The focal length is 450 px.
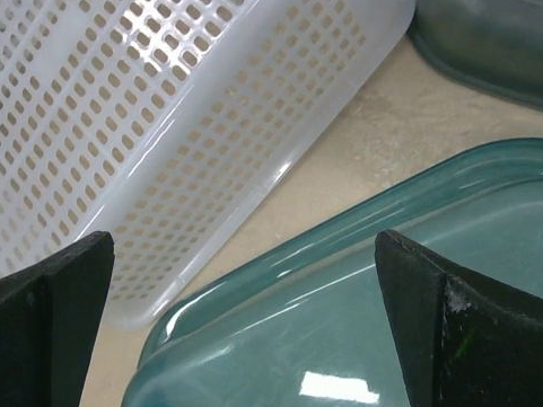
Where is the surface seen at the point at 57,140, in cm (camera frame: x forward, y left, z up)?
(25.5, 12.8, 3.8)

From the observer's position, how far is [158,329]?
35.0 centimetres

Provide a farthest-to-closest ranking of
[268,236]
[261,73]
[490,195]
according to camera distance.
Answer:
1. [268,236]
2. [261,73]
3. [490,195]

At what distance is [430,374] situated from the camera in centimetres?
10.9

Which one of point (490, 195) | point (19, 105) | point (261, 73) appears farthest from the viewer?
point (19, 105)

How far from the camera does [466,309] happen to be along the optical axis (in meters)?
0.090

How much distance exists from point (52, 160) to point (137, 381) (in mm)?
143

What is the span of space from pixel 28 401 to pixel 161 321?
0.267 metres

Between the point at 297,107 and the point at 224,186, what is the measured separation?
0.071 metres

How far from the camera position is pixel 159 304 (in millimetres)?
353

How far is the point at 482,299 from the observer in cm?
8.9

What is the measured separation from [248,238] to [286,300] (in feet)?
0.312

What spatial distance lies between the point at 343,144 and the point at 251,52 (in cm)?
10.7

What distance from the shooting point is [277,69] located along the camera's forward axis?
24.7 centimetres

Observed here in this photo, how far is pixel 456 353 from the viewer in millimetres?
96

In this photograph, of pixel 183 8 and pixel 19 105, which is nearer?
pixel 183 8

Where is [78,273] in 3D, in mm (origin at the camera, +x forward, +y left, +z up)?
(117, 52, -19)

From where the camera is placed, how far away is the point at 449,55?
0.883ft

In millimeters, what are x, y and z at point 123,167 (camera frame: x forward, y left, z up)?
(240, 82, 20)

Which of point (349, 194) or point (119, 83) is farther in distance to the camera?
point (349, 194)

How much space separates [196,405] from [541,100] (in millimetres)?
264

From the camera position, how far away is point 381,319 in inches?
9.39
